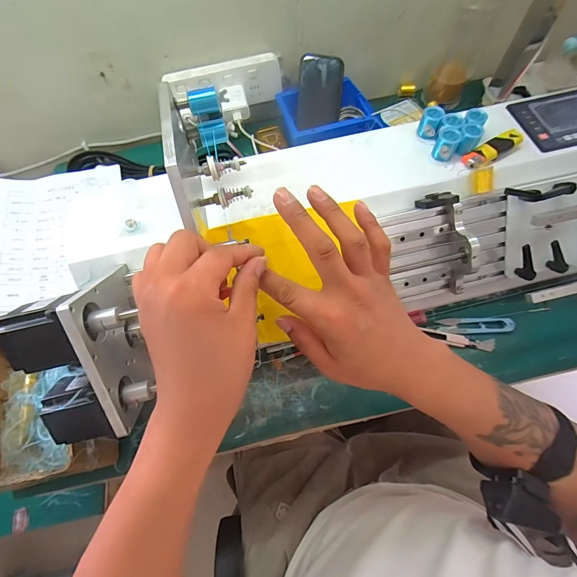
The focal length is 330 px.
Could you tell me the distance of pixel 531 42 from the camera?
438 mm

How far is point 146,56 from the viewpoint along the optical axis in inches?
20.97

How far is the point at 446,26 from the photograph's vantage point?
53.8 centimetres

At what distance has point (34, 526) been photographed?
1.492 feet

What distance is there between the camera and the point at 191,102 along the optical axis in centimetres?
33.4

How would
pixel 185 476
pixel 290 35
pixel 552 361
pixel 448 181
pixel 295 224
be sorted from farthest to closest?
pixel 290 35 > pixel 552 361 > pixel 448 181 > pixel 295 224 > pixel 185 476

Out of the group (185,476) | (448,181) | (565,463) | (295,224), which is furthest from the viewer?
(448,181)

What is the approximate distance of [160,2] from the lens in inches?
19.12

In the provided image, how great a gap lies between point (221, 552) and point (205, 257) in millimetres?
451

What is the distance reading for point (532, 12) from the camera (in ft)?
1.38

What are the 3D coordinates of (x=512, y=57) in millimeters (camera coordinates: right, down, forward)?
(312, -321, 455)

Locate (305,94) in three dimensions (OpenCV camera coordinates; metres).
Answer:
(0.029, -0.328, 0.555)

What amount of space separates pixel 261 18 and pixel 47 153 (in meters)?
0.47

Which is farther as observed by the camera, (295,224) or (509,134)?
(509,134)

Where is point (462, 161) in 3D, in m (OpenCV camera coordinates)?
(0.218, -0.159, 0.410)

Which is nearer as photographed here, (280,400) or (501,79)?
(280,400)

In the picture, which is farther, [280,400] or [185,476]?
[280,400]

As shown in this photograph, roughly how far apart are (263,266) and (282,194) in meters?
0.06

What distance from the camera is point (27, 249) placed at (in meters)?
0.53

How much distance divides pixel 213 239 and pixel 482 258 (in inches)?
13.58

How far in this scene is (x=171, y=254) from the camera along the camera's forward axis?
245mm

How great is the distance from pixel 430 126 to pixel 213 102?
0.27m

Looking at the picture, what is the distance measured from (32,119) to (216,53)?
0.35 meters
